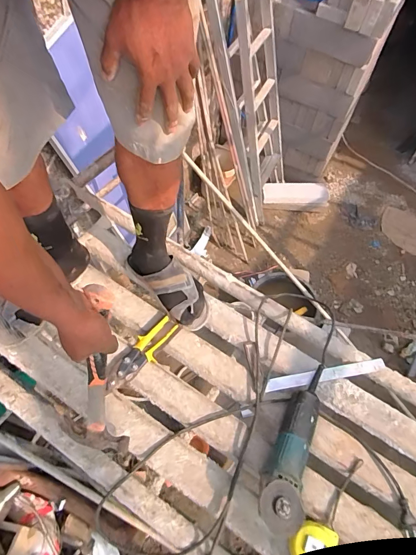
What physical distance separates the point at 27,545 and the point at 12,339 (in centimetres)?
120.3

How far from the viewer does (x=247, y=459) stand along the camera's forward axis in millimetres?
687

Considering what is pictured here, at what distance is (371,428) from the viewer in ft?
2.40

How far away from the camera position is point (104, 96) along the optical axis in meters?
0.51

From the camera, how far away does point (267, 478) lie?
2.011 ft

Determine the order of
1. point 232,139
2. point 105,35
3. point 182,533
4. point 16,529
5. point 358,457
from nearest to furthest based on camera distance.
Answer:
point 105,35 < point 182,533 < point 358,457 < point 16,529 < point 232,139

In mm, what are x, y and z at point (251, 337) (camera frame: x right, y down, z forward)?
(101, 140, 819)

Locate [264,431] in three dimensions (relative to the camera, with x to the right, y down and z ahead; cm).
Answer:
(11.5, 31.1, 71.5)

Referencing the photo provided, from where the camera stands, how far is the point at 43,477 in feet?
5.18

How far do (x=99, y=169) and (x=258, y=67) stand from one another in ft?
6.53

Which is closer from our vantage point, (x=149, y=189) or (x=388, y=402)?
(x=149, y=189)

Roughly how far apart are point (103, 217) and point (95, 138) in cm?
76.4

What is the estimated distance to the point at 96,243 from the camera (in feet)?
3.00

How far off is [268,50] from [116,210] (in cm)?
215.8

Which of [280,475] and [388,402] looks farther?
[388,402]

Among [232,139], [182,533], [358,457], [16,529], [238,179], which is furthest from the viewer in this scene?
[238,179]

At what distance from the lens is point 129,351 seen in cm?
76.5

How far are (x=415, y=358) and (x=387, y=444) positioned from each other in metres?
2.06

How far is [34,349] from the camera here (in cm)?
76.1

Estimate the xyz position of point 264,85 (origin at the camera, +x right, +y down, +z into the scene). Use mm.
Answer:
(409, -1392, 2551)

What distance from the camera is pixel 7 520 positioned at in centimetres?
147.4

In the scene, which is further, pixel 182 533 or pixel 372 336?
pixel 372 336

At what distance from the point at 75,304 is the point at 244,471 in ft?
1.54
